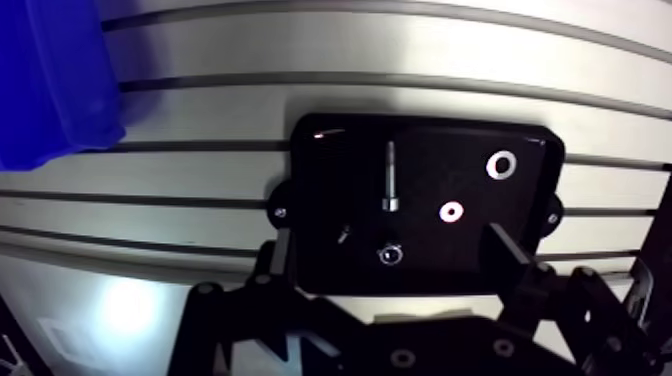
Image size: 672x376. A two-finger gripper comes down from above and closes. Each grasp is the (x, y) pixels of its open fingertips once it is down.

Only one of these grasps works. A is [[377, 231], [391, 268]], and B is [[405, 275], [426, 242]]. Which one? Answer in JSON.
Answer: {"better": "A", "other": "misses"}

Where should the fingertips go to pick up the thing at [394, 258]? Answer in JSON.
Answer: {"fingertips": [[364, 252], [415, 244]]}

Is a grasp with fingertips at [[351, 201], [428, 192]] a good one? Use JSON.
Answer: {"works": true}

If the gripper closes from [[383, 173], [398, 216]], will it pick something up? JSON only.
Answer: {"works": false, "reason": "finger_hits_object"}

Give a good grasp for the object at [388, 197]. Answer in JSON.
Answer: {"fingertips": [[366, 180], [413, 174]]}

